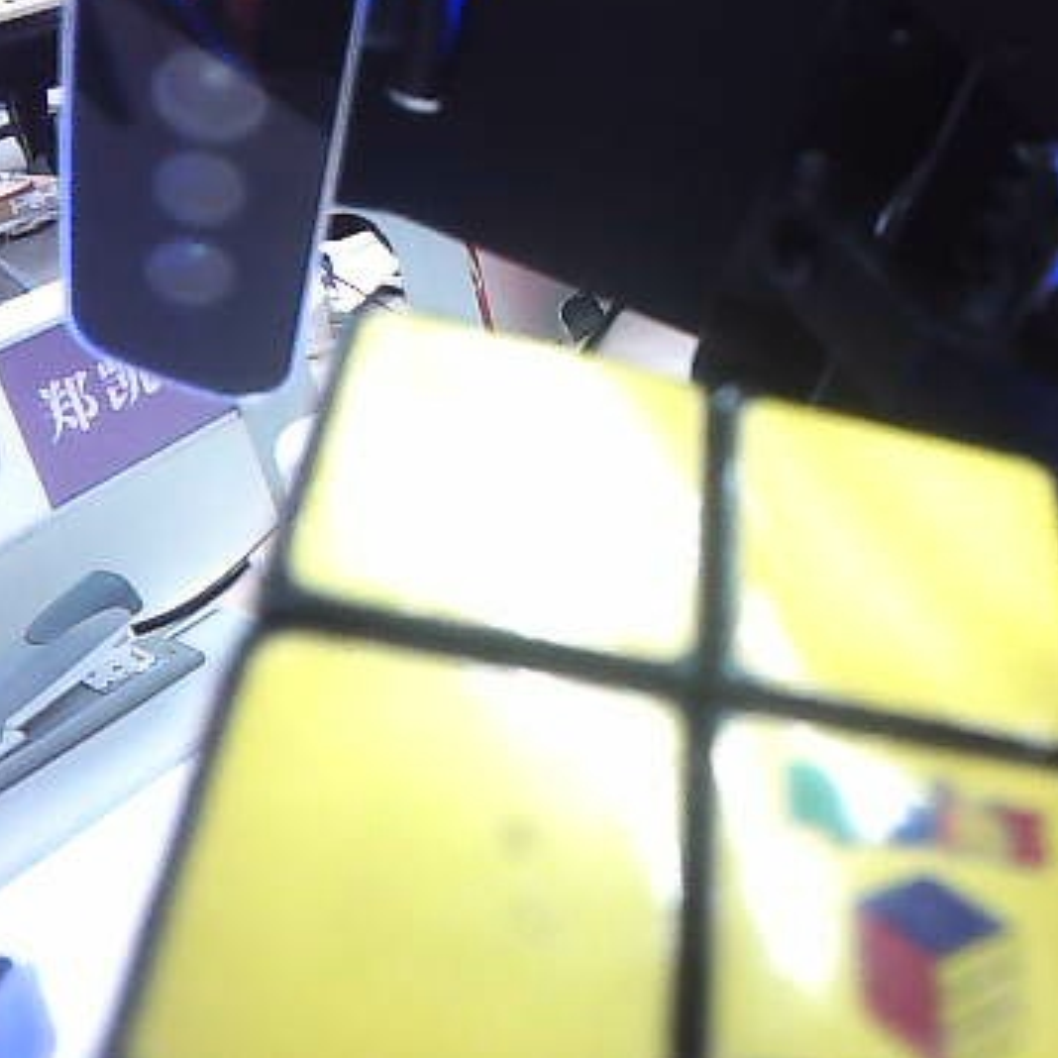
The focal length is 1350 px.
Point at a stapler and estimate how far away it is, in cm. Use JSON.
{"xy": [78, 670], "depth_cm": 60.6}
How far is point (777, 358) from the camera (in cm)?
15.8
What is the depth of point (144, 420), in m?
0.666
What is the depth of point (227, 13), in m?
0.120
